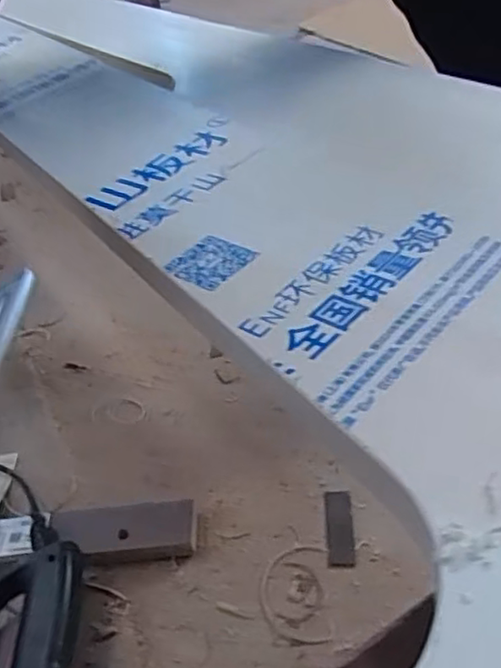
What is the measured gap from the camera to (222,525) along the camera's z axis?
22.70 inches

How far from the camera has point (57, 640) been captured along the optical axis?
462 mm

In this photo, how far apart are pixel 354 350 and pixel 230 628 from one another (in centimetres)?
34.9

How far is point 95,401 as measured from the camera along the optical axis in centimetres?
71.9

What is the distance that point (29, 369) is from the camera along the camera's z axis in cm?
80.1

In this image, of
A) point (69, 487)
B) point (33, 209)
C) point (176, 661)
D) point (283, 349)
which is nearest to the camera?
point (283, 349)

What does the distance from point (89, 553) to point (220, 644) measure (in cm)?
13.9

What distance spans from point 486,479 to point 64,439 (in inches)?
22.36

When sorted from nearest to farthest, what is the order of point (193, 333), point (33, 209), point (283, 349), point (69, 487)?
point (283, 349) < point (69, 487) < point (193, 333) < point (33, 209)

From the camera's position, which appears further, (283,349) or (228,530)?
(228,530)

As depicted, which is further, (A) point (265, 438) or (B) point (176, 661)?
(A) point (265, 438)

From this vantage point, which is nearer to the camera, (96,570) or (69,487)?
(96,570)

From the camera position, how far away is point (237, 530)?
570 millimetres

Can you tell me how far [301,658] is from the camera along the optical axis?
47.3 centimetres

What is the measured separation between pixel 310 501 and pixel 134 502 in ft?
0.546

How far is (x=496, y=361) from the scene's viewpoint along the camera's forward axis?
0.777 ft

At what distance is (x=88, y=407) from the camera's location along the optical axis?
2.349ft

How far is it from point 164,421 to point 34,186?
652 millimetres

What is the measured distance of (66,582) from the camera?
0.497 m

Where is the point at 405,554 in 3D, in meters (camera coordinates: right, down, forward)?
(0.130, 0.187, 0.533)

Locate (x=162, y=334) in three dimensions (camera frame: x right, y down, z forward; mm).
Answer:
(-112, 3, 820)

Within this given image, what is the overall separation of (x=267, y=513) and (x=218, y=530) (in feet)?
0.156

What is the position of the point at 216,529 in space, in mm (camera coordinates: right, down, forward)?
(-31, 179, 575)
